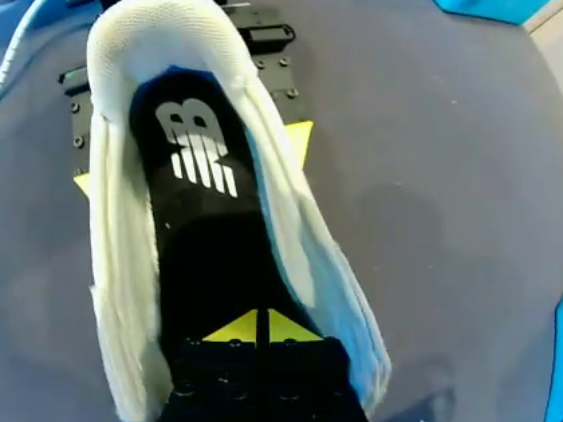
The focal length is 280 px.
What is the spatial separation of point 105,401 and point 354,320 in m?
0.179

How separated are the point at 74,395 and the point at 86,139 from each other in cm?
17.7

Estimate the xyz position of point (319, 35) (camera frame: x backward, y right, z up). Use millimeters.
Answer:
(-198, 33, 143)

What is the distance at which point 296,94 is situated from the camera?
142 millimetres

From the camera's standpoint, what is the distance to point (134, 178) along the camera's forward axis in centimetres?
10.9

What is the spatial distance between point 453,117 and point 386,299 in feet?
0.561

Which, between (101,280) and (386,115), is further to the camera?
(386,115)

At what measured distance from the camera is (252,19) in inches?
5.00

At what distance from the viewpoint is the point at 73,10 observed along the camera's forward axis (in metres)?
0.163

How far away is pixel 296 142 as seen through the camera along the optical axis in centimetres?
13.9

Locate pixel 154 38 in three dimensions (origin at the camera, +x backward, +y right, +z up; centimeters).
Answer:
(-6.1, -3.4, 4.8)

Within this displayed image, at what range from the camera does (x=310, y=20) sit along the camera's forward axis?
19.9 cm

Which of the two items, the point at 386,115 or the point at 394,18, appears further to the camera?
the point at 394,18

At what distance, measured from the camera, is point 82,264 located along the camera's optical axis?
5.70 inches

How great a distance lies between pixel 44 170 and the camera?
0.479 feet

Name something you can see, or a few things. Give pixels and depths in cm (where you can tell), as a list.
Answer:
- shoe [119,265]
- black insole [204,213]: 12.7 cm

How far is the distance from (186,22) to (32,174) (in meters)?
0.178

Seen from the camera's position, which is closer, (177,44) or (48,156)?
(177,44)
